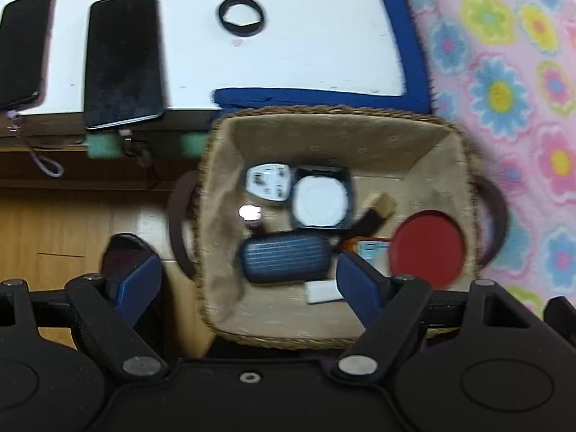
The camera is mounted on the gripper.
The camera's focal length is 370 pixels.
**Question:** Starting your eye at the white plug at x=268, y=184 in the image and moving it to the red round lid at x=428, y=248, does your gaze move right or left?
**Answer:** right

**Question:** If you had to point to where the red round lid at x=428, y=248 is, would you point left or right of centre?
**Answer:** right

